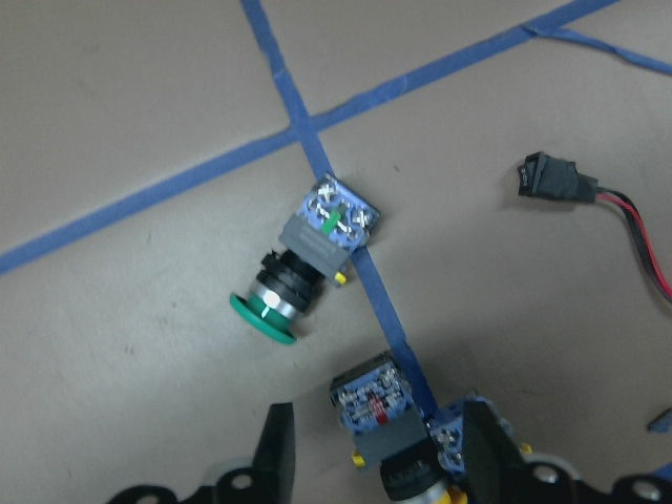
The distance separating the surface at (146,415) and the surface at (442,269) is roughly 173 mm.
The range from the camera to the surface at (442,269) is 256 mm.
From the viewpoint of this photo, the surface at (42,87) is 259 mm away.
